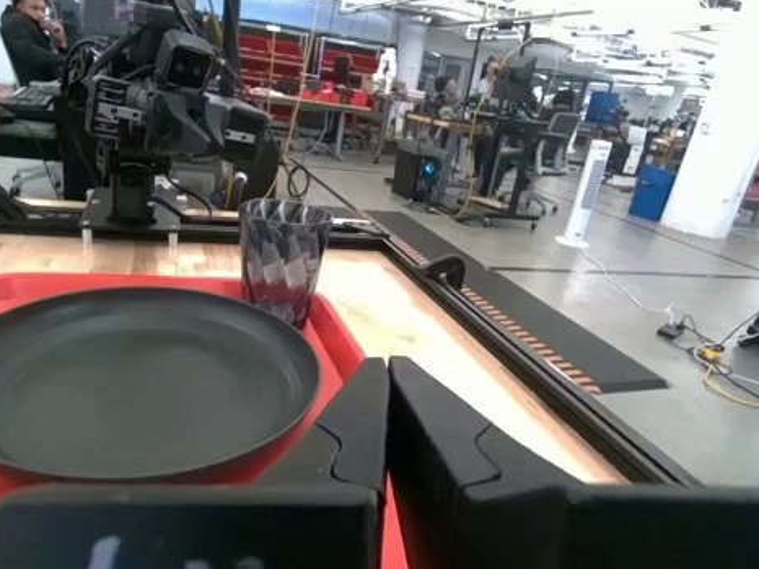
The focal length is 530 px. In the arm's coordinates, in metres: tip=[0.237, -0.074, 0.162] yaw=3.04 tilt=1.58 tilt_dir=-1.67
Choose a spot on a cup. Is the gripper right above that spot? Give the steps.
Cup: at (284, 225)
Where the gripper would land: below the image
Offset right in the image ≈ -0.049 m
Offset up in the image ≈ 0.372 m
Image right, in the arm's axes = (cos(yaw), sin(yaw)) = (cos(3.04), sin(3.04)) = (-0.995, 0.101)
Image up, in the arm's axes = (-sin(yaw), cos(yaw)) = (-0.101, -0.995)
Move = offset right · image right + offset up · image up = -0.049 · (-0.995, 0.101) + 0.372 · (-0.101, -0.995) = (0.011, -0.375) m
New position = tip + move = (0.237, -0.074) + (0.011, -0.375) = (0.248, -0.449) m
Distance to move = √(0.011² + (-0.375)²) = 0.375 m
Lined up (within 0.02 m)? 0.375 ≥ 0.02, so no
